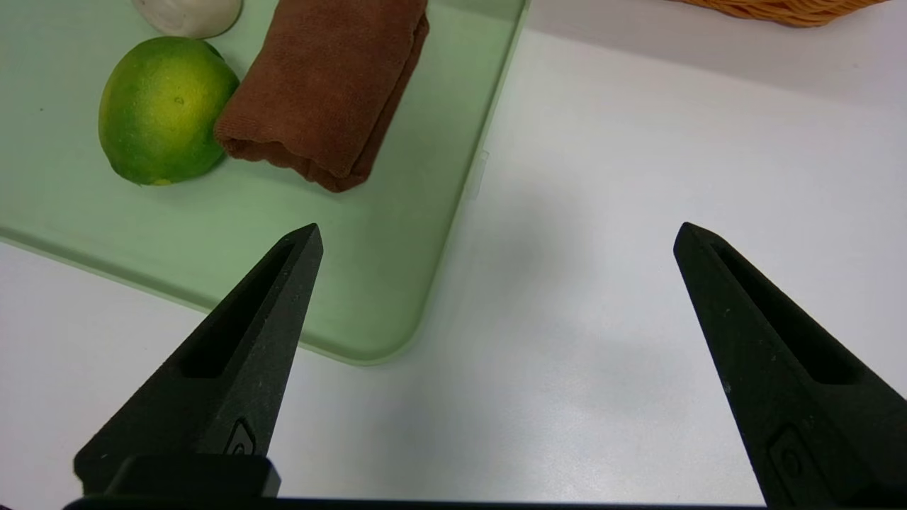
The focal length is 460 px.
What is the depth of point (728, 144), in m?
0.267
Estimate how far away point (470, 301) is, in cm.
26.2
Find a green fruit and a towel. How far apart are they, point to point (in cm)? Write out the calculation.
Green fruit: pixel (171, 82), depth ≈ 23.1 cm
Towel: pixel (310, 108), depth ≈ 22.8 cm
Gap across the image ≈ 7.3 cm
Depth gap = 23.1 - 22.8 = 0.3 cm
Distance = sqrt(gap across the image^2 + depth gap^2) = sqrt(7.3^2 + 0.3^2) = 7.3 cm
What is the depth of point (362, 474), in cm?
25.0
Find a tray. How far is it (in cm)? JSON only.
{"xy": [174, 239], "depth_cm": 28.1}
